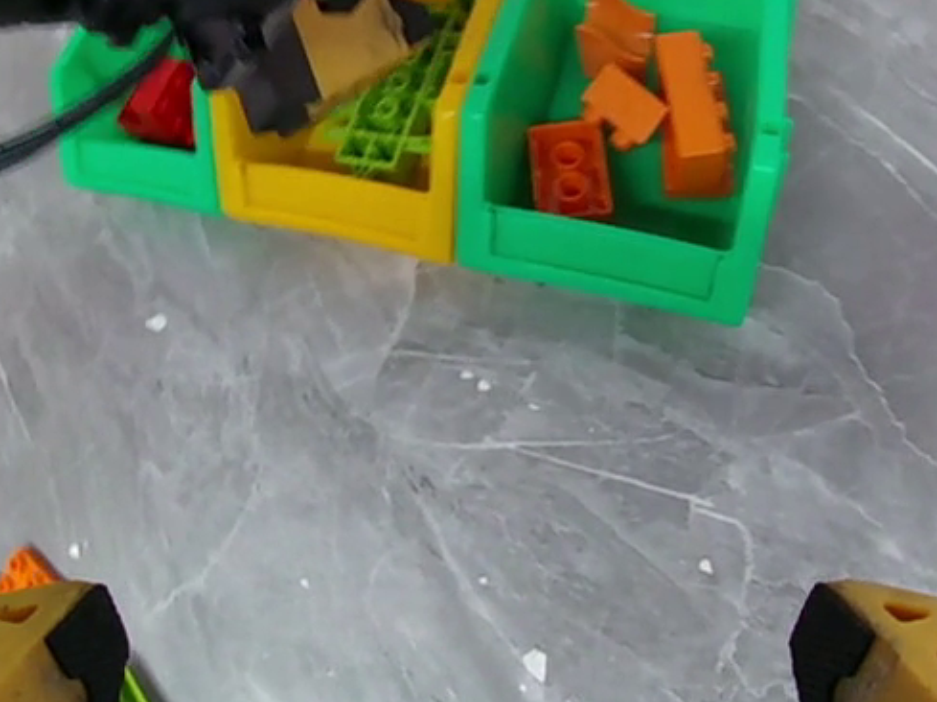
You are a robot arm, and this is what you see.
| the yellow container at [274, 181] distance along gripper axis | 27.4 cm |
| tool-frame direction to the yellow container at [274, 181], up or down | down |
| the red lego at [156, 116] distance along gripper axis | 32.9 cm |
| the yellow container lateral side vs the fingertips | left |
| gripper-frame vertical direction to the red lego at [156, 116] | down |
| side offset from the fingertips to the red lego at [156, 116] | left 15.7 cm |
